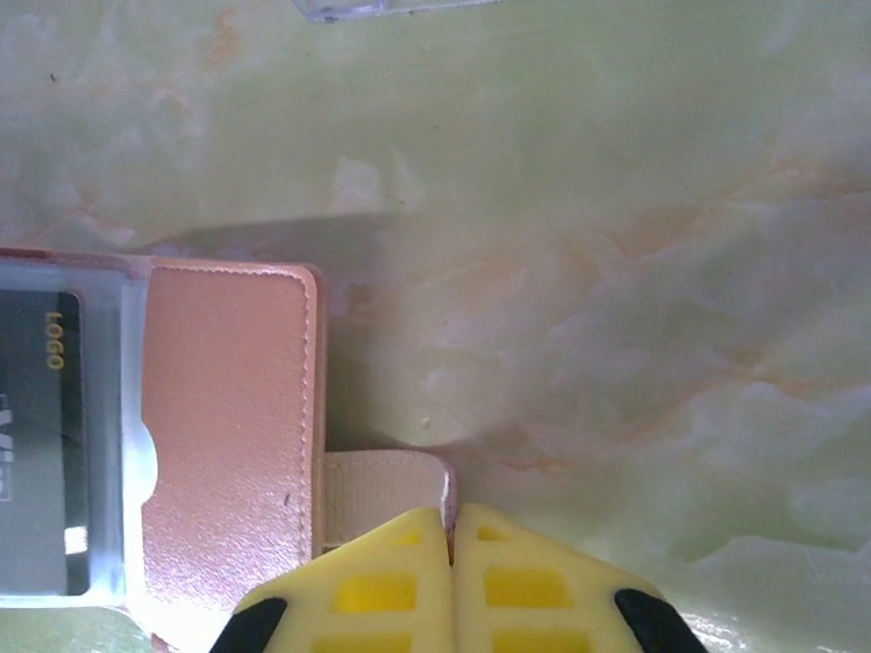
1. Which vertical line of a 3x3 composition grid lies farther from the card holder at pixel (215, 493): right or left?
Right.
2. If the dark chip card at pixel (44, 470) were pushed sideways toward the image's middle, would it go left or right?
Right.
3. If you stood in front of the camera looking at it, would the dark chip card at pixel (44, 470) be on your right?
Yes.
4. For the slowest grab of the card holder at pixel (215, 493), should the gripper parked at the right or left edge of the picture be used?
Right.
